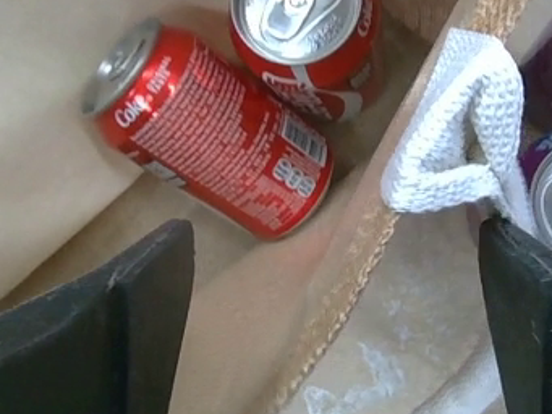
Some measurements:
What's the as-the-crow-flies distance from the white loop handle near column 460, row 130 to the surface at column 20, row 324? Report lengths in centimetres. Write 'null' for anything that's not in the picture.

7.8cm

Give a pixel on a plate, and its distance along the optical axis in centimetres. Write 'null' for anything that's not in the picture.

null

